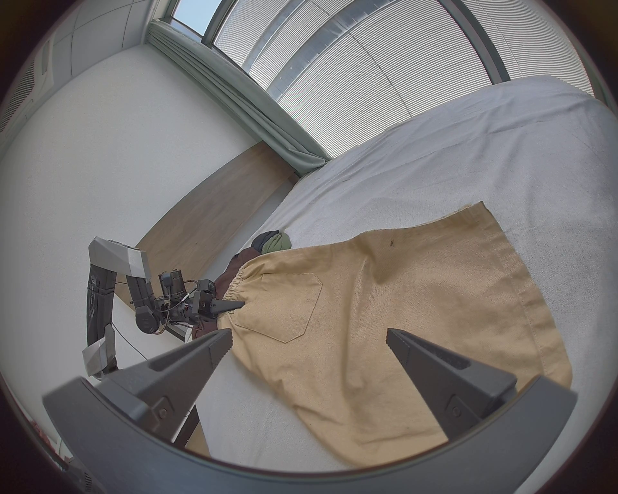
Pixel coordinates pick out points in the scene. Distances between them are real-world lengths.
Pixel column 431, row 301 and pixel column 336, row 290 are 5 inches apart.
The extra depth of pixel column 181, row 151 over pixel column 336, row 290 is 25 inches.
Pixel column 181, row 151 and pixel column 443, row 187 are 54 inches apart.
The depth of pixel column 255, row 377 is 9 inches.
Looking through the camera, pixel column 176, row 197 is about 33 inches away.
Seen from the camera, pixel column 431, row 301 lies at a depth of 6 inches.
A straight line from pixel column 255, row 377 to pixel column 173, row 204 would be 41 inches long.
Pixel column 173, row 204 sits 32 inches from the camera.
